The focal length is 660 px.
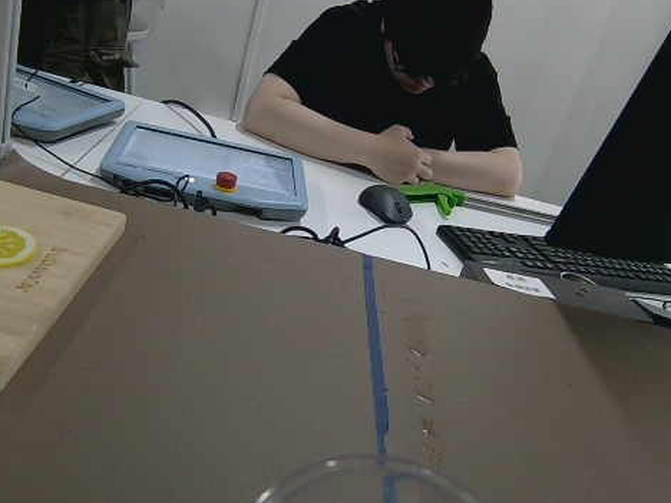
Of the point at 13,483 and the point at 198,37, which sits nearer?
the point at 13,483

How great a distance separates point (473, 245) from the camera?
1.031m

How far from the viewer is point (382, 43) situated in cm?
133.2

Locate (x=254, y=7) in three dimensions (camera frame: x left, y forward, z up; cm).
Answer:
(29.4, 237.5, 88.6)

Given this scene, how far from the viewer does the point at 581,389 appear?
0.574m

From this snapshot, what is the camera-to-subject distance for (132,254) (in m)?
0.558

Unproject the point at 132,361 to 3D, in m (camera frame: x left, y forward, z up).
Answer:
(0.135, 0.440, -0.074)

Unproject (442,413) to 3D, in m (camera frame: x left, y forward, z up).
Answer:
(-0.077, 0.489, -0.118)

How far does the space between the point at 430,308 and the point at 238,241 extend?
193 millimetres

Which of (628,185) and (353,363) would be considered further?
(628,185)

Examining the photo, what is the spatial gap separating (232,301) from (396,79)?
88.8 cm

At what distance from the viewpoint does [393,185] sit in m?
1.227

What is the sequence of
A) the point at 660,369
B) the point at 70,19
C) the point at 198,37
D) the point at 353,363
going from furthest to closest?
the point at 198,37, the point at 70,19, the point at 660,369, the point at 353,363

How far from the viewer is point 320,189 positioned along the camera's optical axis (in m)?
1.115

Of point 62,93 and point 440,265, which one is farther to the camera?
point 62,93

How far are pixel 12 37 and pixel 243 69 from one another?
1.957 m

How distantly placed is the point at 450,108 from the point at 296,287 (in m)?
0.890

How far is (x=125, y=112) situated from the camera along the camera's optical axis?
46.90 inches

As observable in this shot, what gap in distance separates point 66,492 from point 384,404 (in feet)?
0.731

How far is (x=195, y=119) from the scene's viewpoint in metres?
1.262

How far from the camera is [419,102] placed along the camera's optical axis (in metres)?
1.352

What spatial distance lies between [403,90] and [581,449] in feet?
3.168

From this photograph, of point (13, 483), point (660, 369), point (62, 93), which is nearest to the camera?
point (13, 483)
